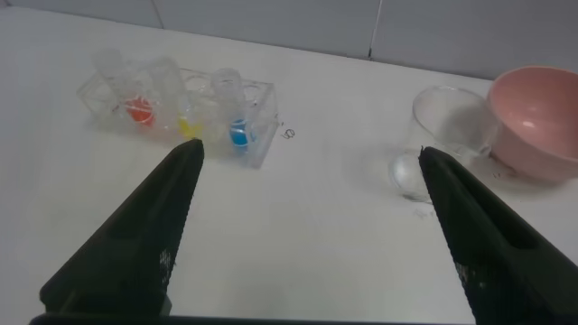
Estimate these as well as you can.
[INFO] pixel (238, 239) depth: 323mm.
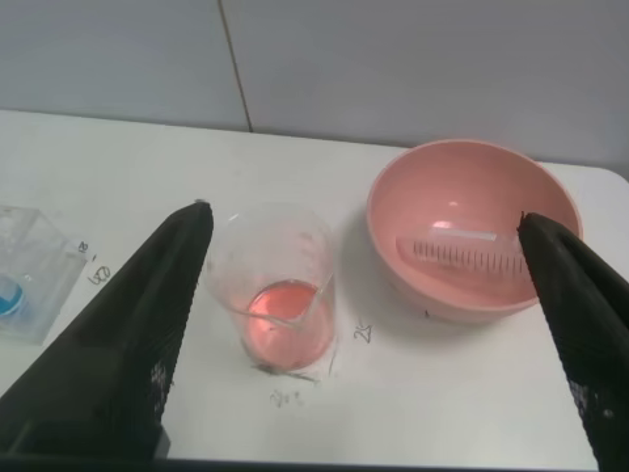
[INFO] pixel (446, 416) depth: 291mm.
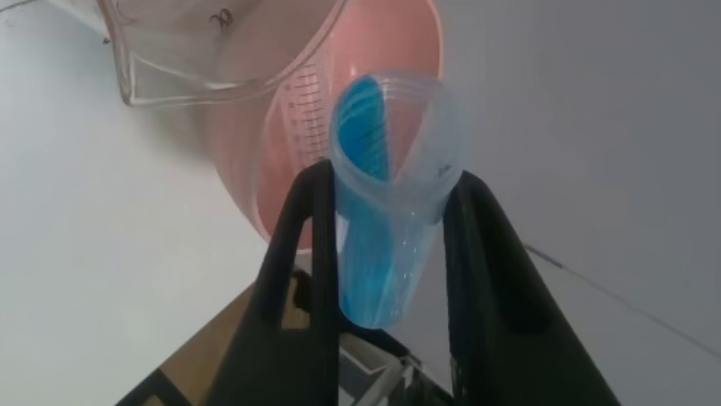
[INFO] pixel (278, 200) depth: 283mm.
